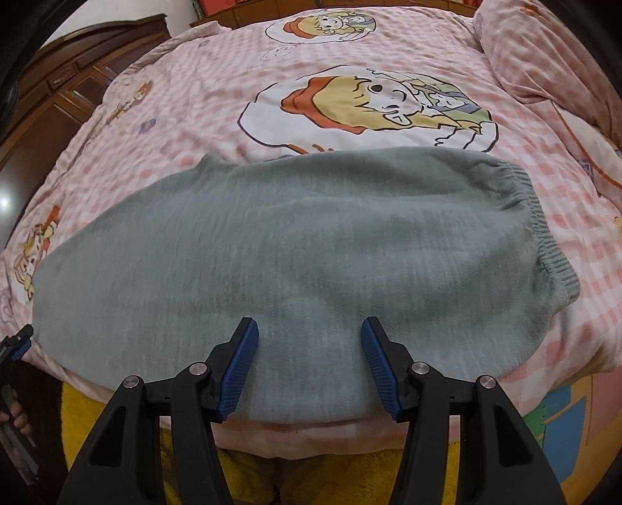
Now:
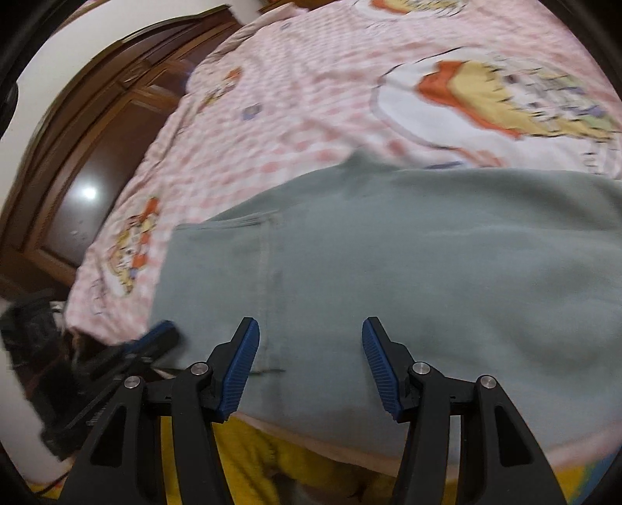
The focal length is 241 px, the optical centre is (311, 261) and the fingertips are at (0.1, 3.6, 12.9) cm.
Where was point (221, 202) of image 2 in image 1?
[105, 206]
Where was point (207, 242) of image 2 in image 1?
[82, 242]
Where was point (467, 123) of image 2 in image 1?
[316, 126]
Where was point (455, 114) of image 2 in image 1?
[308, 120]
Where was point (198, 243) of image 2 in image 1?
[75, 244]
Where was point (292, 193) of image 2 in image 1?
[154, 193]
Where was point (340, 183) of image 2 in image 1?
[192, 181]
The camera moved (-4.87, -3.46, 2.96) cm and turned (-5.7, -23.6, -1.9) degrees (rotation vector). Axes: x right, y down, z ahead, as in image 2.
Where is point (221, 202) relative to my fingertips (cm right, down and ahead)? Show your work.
Same point in image 1: (105, 206)
Lens distortion: too large to triangulate
Depth ≈ 28.3 cm
Right of the camera ≈ -11.4 cm
Down from the camera ≈ -7.5 cm
From the fingertips = (right, down, depth) - fingertips = (-11.4, -7.5, 28.3) - (0.1, 3.6, 12.9) = (-11.5, -11.1, 15.4) cm
Between the fingers? no
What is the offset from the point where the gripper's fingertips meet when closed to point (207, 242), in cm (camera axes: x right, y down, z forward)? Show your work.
Same point in image 1: (82, 242)
Lens distortion: too large to triangulate
Depth ≈ 22.5 cm
Right of the camera ≈ -10.4 cm
Down from the camera ≈ -2.0 cm
From the fingertips = (right, down, depth) - fingertips = (-10.4, -2.0, 22.5) - (0.1, 3.6, 12.9) = (-10.5, -5.6, 9.6) cm
Between the fingers? no
